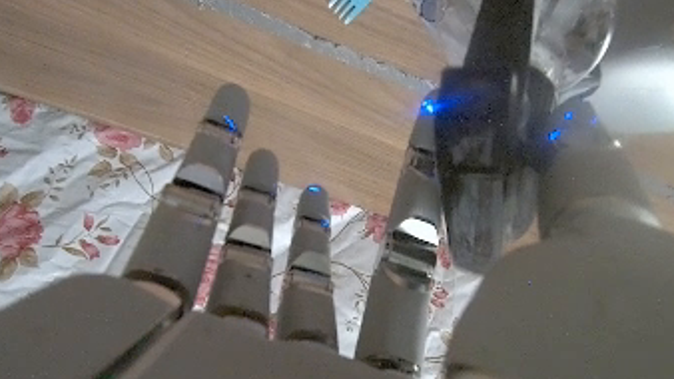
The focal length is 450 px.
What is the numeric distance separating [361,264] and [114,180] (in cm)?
32.7

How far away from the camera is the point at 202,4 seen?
391 millimetres

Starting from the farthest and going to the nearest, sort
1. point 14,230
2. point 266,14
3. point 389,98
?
point 14,230 → point 389,98 → point 266,14

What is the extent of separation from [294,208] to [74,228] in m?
0.26

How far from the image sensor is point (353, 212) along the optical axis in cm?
65.5

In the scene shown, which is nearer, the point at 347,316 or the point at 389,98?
the point at 389,98

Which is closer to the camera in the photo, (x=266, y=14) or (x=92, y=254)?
(x=266, y=14)

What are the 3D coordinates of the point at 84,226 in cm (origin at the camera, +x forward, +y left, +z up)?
(54.0, 29.1, -4.3)

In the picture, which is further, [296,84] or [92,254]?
[92,254]

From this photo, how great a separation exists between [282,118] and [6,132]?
1.072ft

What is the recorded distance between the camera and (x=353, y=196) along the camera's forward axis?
62.8 cm

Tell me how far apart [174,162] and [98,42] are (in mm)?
174

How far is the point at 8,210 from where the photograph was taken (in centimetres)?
52.5

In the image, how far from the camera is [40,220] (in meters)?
0.53

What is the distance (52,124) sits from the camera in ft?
1.88

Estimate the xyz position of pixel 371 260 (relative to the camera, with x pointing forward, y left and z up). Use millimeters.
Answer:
(627, -52, -95)

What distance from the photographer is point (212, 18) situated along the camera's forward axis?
1.319 feet

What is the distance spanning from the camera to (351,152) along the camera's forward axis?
53.3cm

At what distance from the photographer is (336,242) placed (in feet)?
2.06

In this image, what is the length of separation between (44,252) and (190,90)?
0.24m

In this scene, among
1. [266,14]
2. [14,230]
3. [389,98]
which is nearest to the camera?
[266,14]

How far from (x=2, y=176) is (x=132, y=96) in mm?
174

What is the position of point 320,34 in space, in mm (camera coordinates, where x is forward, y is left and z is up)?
(393, 12, 119)
